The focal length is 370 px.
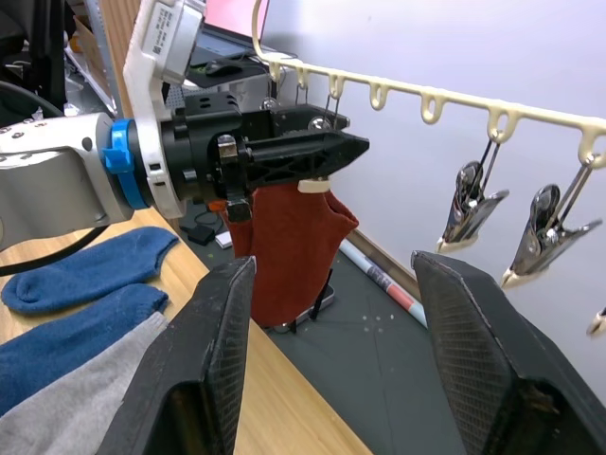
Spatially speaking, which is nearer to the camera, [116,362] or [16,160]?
[16,160]

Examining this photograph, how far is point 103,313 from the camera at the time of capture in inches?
14.91

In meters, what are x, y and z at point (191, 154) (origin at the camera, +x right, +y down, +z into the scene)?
(-0.059, -0.037, 0.197)

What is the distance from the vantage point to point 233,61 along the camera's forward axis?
1.011 metres

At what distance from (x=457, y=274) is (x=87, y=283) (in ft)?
1.406

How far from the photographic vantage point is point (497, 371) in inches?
2.42

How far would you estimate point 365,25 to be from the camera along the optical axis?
93.4 cm

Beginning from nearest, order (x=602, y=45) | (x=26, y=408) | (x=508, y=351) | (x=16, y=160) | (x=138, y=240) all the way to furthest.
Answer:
(x=508, y=351)
(x=16, y=160)
(x=26, y=408)
(x=138, y=240)
(x=602, y=45)

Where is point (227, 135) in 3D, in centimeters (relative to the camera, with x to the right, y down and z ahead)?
(-4.0, -4.8, 19.7)

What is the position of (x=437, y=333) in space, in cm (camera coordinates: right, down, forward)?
(3.3, 2.6, 8.9)

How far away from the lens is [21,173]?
0.174m

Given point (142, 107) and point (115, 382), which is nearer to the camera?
point (142, 107)

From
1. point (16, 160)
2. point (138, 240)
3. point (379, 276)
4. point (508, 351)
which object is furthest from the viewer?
point (379, 276)

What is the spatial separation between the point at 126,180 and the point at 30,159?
0.143 feet

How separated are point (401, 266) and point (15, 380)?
3.192 feet

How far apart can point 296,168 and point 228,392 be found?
150 millimetres

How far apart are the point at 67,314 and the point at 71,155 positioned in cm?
27.5

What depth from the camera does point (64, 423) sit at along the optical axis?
298 mm

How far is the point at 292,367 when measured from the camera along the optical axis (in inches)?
14.35

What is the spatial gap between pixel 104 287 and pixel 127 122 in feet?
0.858

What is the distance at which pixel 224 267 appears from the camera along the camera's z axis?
0.090 metres

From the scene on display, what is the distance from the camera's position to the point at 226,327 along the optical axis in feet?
0.227

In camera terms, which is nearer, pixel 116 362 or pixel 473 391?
pixel 473 391
